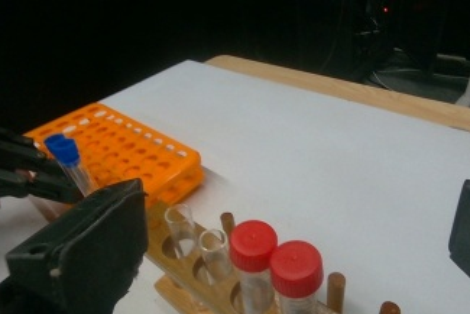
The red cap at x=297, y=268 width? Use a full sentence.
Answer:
The breadth of the red cap at x=297, y=268 is about 1.9 cm.
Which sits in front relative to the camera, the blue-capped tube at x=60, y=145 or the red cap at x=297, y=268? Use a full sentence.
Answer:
In this photo, of the blue-capped tube at x=60, y=145 and the red cap at x=297, y=268, the one closer to the camera is the red cap.
